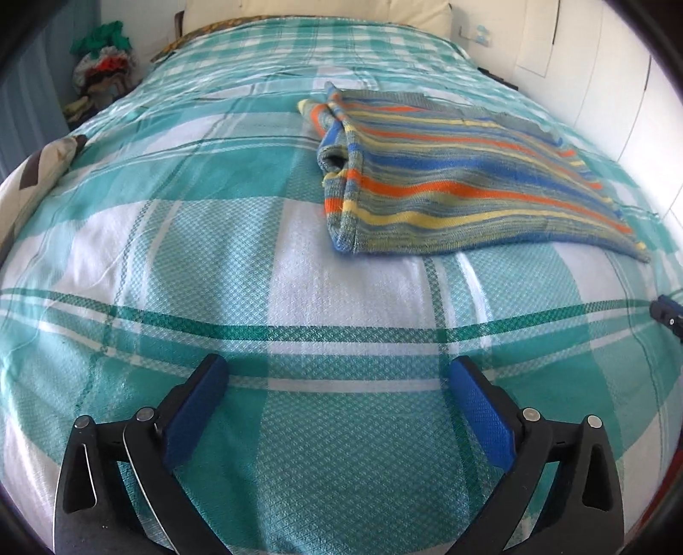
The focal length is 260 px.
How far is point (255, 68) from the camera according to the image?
0.528 metres

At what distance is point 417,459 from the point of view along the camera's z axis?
72mm

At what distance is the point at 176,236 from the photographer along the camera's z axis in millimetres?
126

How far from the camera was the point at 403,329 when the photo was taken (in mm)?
102

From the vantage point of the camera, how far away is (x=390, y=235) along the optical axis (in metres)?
0.127

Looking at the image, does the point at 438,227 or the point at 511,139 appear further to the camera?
the point at 511,139

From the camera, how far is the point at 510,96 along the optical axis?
52.1cm

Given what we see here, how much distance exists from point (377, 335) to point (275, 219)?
0.081 m

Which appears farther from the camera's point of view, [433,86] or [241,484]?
[433,86]

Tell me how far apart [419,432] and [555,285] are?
11.3 cm

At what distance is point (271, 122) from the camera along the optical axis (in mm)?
219

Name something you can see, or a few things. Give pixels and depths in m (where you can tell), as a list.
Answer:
- bed (298, 278): 0.115 m
- patterned pillow (33, 175)
- striped knitted garment (461, 188): 0.155 m

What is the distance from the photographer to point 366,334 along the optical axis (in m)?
0.101

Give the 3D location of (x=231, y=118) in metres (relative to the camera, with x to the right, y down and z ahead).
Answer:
(-0.117, -0.182, 0.231)

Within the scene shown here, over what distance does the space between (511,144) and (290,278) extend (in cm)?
28.1

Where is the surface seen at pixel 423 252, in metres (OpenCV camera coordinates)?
(0.042, -0.015, 0.125)

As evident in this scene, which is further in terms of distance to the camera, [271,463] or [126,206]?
[126,206]

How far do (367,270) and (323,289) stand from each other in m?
0.022
